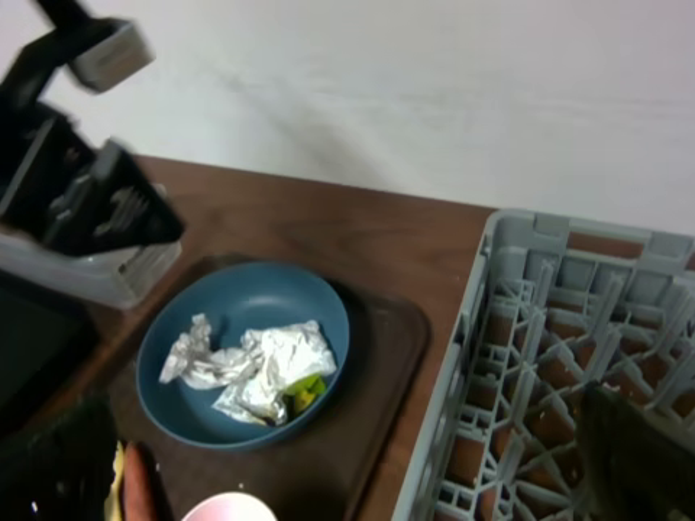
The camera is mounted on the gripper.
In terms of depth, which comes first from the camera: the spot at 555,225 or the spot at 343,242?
The spot at 555,225
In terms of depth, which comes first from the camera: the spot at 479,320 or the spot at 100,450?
The spot at 100,450
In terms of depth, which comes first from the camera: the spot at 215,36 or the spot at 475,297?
The spot at 475,297
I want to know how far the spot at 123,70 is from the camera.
Around 26.7 centimetres
